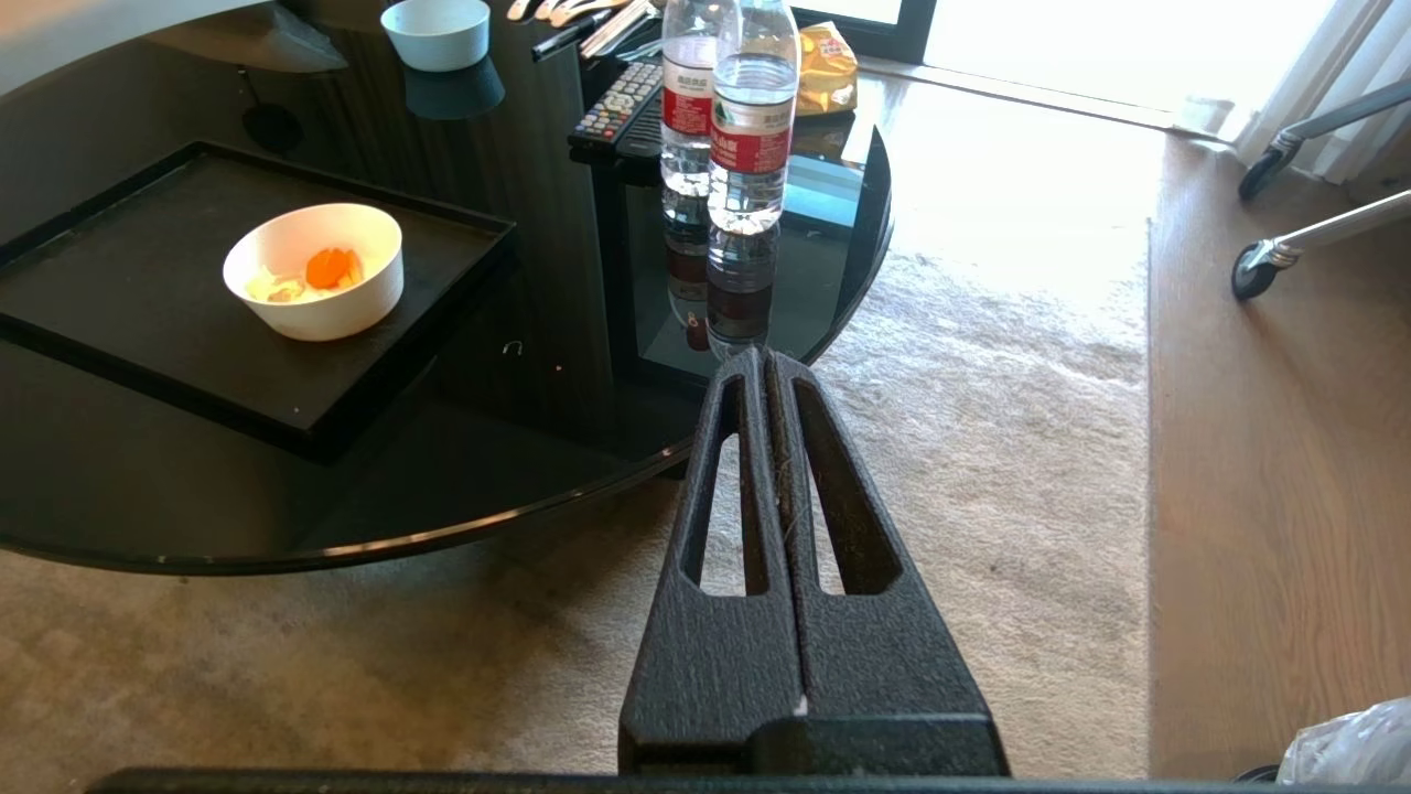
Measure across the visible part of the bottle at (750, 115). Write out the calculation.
Actual size ≈ 6.1 cm
Endpoints: (712, 114), (793, 118)
Apparent size = sqrt((793 - 712)^2 + (118 - 114)^2) = 81 px
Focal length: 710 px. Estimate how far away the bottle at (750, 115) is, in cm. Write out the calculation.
Distance = focal length * actual size / apparent size = 710 * 6.1 / 81 = 53.5 cm
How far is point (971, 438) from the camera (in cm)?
103.1
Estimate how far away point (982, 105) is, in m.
1.695
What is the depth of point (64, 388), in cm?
48.0
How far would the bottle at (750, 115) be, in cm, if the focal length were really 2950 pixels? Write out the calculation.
Distance = focal length * actual size / apparent size = 2950 * 6.1 / 81 = 222.2 cm
